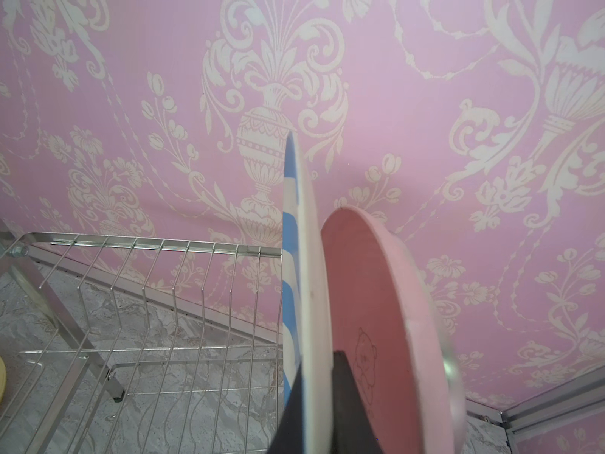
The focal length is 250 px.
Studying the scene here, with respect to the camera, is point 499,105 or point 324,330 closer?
point 324,330

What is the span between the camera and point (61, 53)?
1.084 ft

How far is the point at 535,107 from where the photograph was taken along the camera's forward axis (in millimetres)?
219

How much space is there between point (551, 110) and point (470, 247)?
166 mm

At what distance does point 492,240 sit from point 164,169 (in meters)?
0.465

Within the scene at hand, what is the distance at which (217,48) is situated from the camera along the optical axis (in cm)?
27.4

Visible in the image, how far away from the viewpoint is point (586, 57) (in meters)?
0.190

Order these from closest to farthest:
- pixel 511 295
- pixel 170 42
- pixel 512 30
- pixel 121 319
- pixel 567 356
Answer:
pixel 512 30 → pixel 170 42 → pixel 511 295 → pixel 567 356 → pixel 121 319

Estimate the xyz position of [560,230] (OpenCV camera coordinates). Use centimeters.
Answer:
(30.4, 0.4, 27.6)

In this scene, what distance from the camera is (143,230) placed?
1.616 feet

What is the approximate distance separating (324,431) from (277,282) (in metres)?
0.417

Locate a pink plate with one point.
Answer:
(373,295)

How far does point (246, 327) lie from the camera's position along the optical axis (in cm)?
56.7

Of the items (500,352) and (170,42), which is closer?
(170,42)

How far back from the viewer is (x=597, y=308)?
32.2 cm

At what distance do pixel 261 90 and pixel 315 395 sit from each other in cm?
29.0

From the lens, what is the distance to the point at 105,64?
0.322m

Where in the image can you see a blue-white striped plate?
[306, 275]

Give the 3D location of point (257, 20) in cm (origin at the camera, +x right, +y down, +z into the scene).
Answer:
(-4.3, -18.9, 24.8)
